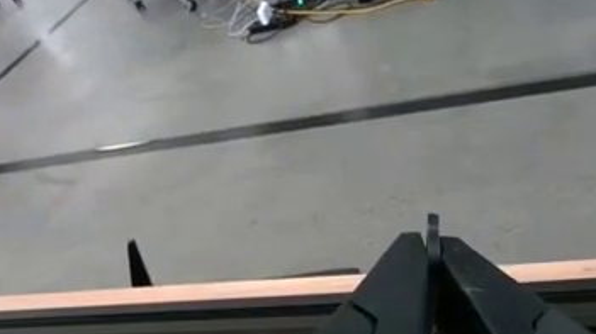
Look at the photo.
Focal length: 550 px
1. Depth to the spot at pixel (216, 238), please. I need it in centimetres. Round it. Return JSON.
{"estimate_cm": 172}
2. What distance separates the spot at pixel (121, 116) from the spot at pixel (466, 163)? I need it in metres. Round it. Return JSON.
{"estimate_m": 1.63}
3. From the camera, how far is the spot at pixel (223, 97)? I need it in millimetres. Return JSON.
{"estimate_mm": 2409}
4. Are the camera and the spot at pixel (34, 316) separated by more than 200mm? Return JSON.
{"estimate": true}
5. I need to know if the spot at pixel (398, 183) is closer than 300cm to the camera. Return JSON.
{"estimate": true}
